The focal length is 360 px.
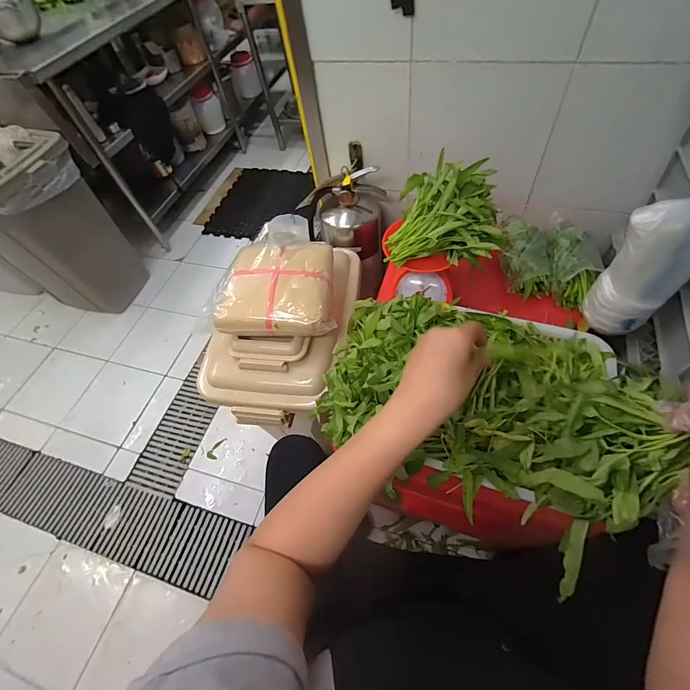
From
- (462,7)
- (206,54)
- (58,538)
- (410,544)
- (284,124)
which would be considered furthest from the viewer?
(284,124)

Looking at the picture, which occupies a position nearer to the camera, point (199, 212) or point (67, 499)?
point (67, 499)

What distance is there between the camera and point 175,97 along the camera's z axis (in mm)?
1948

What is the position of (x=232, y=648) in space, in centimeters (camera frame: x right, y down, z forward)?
(-7.6, 20.5, 25.3)

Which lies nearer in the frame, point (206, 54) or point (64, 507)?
point (64, 507)

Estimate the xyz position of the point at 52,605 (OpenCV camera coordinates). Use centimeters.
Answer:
(-89.1, 79.1, 114.4)

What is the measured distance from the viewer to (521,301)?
810 millimetres

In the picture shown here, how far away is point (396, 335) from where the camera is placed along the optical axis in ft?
1.77

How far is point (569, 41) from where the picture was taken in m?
0.61

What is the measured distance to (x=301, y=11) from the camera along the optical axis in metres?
0.70

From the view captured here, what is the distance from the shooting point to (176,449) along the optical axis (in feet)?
4.48

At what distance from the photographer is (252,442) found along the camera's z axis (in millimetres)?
1322

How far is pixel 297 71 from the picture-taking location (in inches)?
31.69

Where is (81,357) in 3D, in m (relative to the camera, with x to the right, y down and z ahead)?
(-1.198, 0.049, 1.654)

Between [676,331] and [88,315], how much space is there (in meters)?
2.20

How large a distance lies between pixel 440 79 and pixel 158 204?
1.74 metres

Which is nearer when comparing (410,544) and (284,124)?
(410,544)

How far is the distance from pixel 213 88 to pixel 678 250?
8.341 feet

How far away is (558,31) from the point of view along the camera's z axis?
608 mm

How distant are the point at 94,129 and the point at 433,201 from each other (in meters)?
1.66

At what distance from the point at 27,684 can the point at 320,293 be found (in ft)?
4.47

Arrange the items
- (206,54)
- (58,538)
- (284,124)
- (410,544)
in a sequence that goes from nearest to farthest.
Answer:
(410,544), (58,538), (206,54), (284,124)

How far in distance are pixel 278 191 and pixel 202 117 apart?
608 mm
